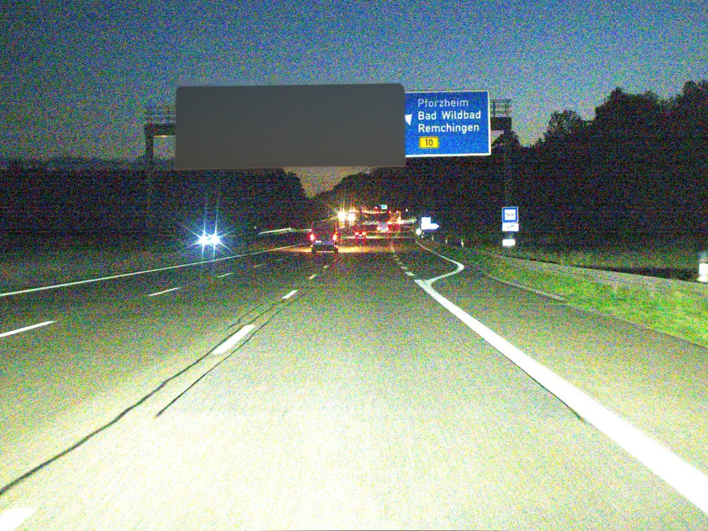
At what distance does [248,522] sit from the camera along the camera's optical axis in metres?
7.89

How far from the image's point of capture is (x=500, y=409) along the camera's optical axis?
12925mm

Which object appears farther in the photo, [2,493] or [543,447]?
[543,447]

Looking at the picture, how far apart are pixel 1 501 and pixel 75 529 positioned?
0.94m

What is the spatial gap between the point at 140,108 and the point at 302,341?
6109cm

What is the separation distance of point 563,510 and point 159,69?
7354 cm

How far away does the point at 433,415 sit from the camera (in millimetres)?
12497

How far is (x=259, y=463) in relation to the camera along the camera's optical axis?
991 cm

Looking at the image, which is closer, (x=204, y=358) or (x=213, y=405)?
(x=213, y=405)

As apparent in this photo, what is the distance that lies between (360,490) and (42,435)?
3.22m

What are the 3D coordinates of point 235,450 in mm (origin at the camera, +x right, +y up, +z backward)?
(-822, -1271, -10520)

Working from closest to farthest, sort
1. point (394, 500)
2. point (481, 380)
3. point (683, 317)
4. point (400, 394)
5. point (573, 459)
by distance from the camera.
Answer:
point (394, 500), point (573, 459), point (400, 394), point (481, 380), point (683, 317)

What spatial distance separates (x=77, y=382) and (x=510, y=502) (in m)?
7.50

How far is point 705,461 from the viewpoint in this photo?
33.2 feet

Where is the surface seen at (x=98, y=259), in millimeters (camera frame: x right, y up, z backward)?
(-9473, 221, -56514)

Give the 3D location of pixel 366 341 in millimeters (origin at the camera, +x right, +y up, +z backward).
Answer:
(170, -1042, -20894)

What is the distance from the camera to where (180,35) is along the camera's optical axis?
80108 mm

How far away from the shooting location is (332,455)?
1026cm

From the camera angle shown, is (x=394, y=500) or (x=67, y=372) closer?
(x=394, y=500)

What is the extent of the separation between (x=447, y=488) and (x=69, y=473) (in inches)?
92.9

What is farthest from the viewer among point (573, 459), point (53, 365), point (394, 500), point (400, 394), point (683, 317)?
point (683, 317)

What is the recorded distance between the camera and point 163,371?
53.5 ft

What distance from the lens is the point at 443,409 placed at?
42.3 feet
